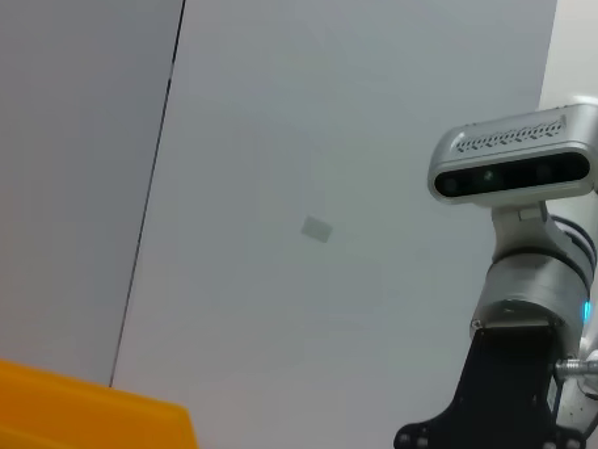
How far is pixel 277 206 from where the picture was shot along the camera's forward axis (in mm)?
848

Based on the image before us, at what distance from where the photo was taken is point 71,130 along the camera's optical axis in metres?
0.717

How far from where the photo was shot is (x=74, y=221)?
74.8cm

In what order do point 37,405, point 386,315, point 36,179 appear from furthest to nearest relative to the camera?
point 386,315
point 36,179
point 37,405

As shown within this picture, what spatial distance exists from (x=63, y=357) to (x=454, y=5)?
20.70 inches

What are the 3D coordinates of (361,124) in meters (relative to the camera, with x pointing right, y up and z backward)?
(0.065, 0.106, -0.835)

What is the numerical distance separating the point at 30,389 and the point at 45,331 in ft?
0.546

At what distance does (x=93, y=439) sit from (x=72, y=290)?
23.6cm

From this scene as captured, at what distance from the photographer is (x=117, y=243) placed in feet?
2.736

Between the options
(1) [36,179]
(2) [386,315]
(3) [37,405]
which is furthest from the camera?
(2) [386,315]

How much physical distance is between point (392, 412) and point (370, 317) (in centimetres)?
9.8

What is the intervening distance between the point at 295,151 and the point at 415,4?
197mm

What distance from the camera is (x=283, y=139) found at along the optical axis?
33.49 inches

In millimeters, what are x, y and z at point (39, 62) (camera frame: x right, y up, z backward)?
(-213, 134, -658)

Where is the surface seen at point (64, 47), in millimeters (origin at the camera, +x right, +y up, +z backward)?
(-201, 152, -687)

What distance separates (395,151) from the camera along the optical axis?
82.7 cm

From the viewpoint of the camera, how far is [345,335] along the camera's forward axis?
82.7 centimetres

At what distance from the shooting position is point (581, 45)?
7.311ft

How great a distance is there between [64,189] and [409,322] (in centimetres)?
36.1

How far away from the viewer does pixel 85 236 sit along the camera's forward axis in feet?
2.532

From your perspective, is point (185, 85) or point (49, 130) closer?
point (49, 130)

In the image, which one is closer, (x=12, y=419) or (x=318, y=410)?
(x=12, y=419)

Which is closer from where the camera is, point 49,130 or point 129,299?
point 49,130
